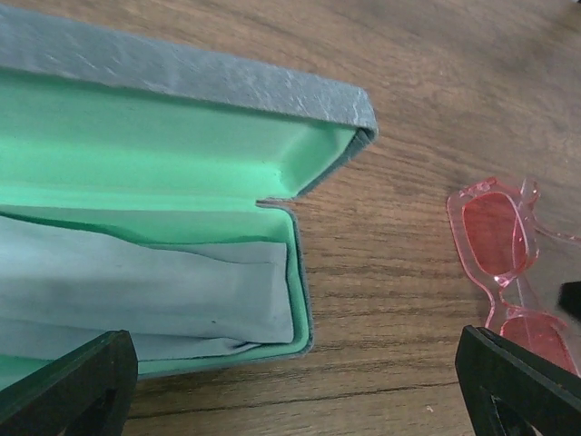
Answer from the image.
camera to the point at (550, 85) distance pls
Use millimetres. 400 millimetres
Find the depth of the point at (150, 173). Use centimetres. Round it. 13 centimetres
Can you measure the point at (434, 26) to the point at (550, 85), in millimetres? 175 millimetres
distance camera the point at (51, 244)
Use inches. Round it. 5 inches
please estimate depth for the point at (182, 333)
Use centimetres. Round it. 13 centimetres
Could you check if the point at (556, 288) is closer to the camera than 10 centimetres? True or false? False
